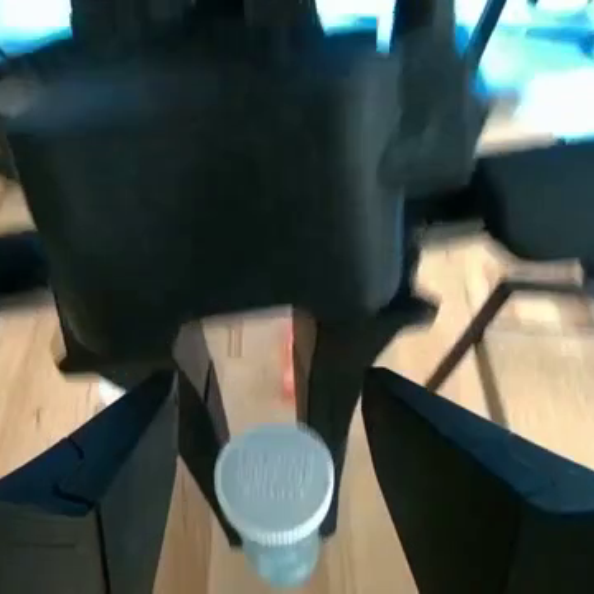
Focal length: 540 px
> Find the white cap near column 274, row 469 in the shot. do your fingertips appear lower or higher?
higher
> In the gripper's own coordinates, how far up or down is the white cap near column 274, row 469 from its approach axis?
down by 2.4 cm
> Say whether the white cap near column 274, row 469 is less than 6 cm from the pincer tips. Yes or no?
yes
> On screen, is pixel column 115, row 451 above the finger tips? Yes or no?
no
